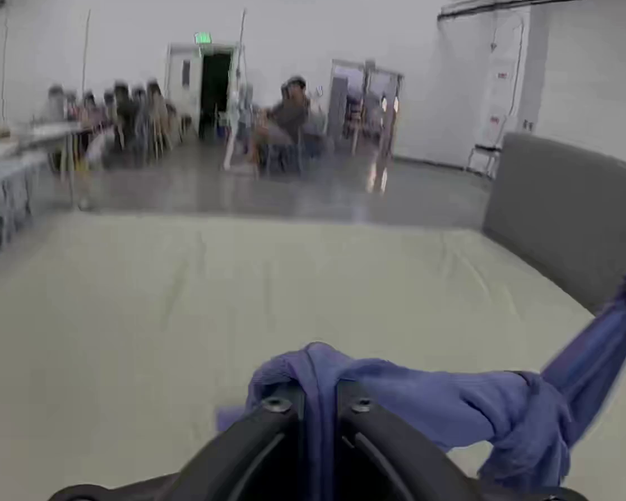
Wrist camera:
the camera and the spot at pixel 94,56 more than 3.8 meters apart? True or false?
true

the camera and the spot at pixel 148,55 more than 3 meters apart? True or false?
true

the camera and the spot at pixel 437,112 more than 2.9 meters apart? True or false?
true

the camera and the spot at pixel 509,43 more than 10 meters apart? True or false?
false

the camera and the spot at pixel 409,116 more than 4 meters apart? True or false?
true

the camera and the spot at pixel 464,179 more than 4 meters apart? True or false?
true

